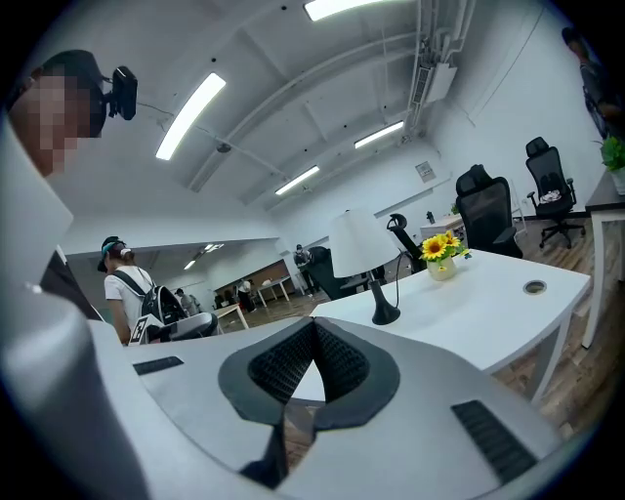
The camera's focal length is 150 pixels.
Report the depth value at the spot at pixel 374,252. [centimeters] The spot at pixel 374,252 sits about 36.7 cm away.
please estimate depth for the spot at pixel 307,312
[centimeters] Its depth is about 307.3 cm.
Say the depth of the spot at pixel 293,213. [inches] Roughly 190.5 in.
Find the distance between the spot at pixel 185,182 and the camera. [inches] Roughly 97.1 in from the viewpoint.
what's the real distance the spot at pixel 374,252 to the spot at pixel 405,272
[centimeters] Roughly 278.1 cm.
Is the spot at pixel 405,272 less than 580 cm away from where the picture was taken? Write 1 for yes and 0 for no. 1
